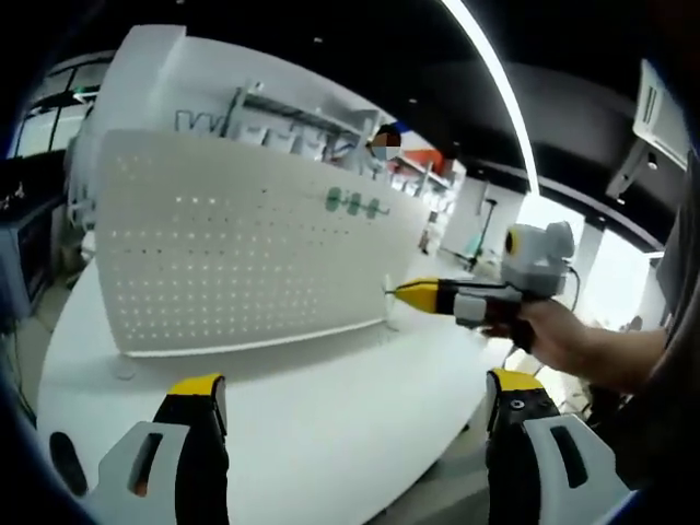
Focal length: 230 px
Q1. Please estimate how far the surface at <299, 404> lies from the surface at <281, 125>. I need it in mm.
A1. 2869 millimetres.

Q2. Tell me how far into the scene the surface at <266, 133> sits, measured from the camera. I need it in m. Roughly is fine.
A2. 1.82 metres.

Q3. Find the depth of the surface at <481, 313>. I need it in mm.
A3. 187 millimetres.

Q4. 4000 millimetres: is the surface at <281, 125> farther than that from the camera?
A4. No.

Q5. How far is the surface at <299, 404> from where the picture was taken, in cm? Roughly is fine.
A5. 33 centimetres.

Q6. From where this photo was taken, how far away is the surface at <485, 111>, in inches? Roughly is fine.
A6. 90 inches.

